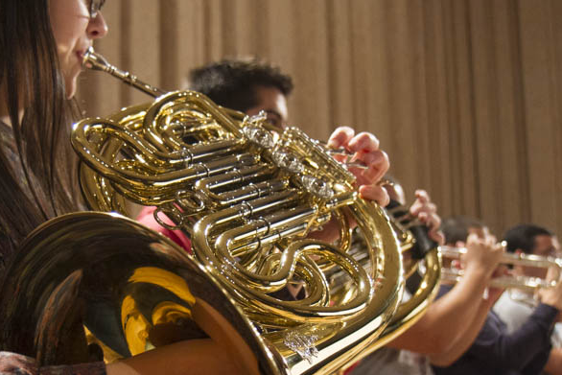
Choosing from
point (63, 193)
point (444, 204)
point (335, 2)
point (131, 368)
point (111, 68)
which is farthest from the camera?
point (444, 204)

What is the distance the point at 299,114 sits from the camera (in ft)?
18.7

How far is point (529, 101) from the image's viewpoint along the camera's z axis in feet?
26.8

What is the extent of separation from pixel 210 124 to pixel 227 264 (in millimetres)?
347

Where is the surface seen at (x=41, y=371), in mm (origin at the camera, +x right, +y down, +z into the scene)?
(-200, 154, 721)

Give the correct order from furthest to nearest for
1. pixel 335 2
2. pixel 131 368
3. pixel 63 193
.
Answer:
pixel 335 2 > pixel 63 193 > pixel 131 368

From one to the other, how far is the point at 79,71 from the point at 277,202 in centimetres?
34

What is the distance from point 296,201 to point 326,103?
4.75 metres

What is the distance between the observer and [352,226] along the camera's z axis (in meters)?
1.25

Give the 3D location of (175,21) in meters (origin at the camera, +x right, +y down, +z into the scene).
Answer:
(-0.58, -0.89, 4.84)

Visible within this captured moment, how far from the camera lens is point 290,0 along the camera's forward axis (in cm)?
576

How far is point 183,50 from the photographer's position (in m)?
4.83

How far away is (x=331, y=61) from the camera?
612cm

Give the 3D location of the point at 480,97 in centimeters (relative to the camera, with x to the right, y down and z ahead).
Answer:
(177, -79, 812)

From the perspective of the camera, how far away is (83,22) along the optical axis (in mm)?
1137

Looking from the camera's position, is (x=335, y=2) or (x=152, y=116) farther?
(x=335, y=2)

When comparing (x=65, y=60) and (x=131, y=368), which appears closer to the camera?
(x=131, y=368)

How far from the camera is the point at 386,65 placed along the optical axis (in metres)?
6.77

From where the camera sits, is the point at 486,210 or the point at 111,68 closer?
the point at 111,68

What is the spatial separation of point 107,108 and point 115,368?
3833mm

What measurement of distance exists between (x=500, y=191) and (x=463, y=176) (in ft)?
1.58

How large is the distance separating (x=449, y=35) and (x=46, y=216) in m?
7.23

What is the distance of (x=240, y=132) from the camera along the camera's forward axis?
120cm
